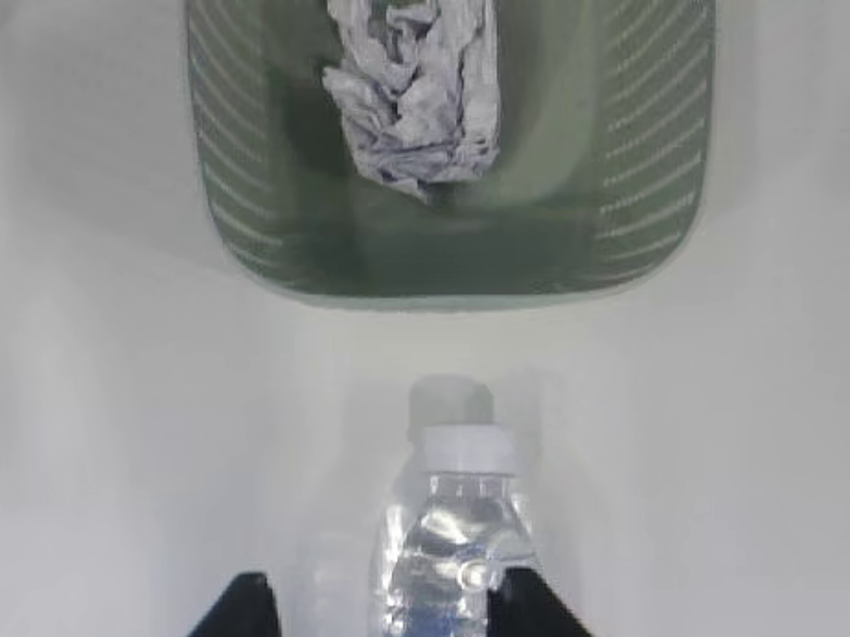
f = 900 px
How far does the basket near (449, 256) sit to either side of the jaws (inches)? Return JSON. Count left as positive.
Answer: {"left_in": -1.2}
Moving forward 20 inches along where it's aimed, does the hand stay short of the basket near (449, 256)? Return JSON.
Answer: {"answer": false}
